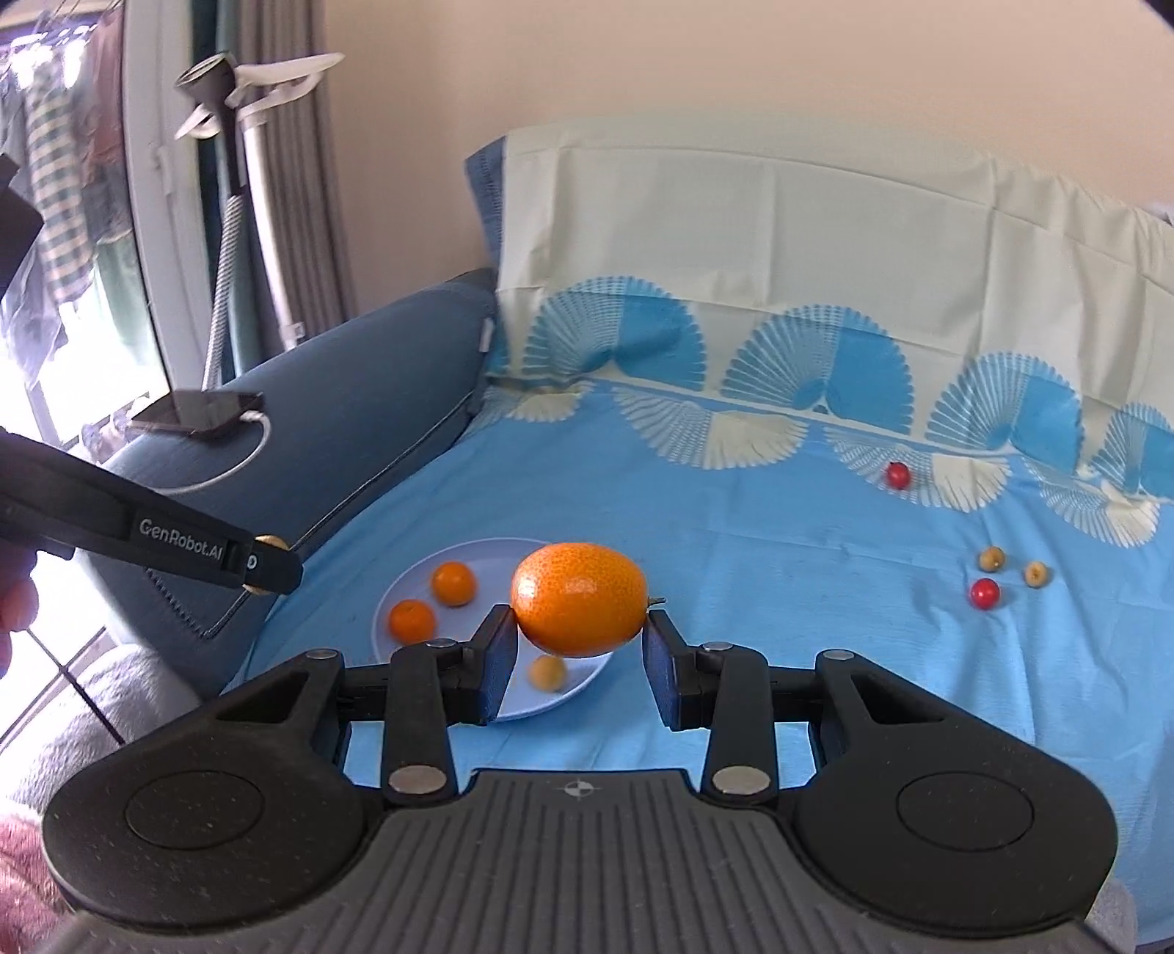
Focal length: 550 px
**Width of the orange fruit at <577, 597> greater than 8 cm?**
no

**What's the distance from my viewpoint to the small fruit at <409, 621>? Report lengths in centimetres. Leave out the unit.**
40

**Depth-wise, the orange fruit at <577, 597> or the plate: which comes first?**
orange fruit

